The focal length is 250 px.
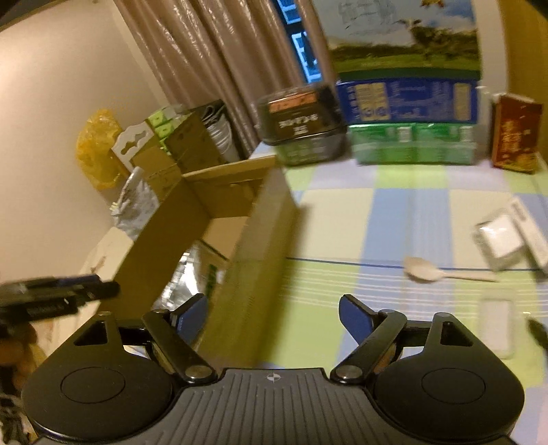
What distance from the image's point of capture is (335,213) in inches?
17.85

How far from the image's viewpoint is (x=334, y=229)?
1.418 ft

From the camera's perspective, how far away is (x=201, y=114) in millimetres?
1408

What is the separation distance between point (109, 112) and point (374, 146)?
1.534 m

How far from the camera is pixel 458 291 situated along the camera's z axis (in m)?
0.275

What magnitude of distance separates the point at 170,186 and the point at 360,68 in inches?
41.96

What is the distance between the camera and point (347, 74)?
1.254 feet

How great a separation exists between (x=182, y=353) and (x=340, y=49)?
1.569 ft

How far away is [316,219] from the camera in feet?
1.515

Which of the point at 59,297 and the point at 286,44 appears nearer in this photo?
the point at 59,297

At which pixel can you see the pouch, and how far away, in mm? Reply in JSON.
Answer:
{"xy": [185, 277], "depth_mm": 388}

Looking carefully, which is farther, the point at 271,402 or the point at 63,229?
the point at 63,229

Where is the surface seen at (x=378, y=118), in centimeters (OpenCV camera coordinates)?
(20.3, -22.9, 42.7)

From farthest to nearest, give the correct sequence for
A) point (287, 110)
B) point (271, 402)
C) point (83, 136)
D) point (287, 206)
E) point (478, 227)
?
point (83, 136) > point (287, 110) > point (287, 206) > point (478, 227) > point (271, 402)

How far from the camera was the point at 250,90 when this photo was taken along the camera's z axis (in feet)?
4.703

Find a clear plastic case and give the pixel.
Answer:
(500, 243)

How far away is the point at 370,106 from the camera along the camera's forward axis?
1.358ft

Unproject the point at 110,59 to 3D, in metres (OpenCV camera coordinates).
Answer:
(-1.173, -1.275, 1.218)

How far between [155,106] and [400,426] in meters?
2.182

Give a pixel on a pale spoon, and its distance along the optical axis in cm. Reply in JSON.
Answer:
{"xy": [421, 270], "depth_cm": 31.2}
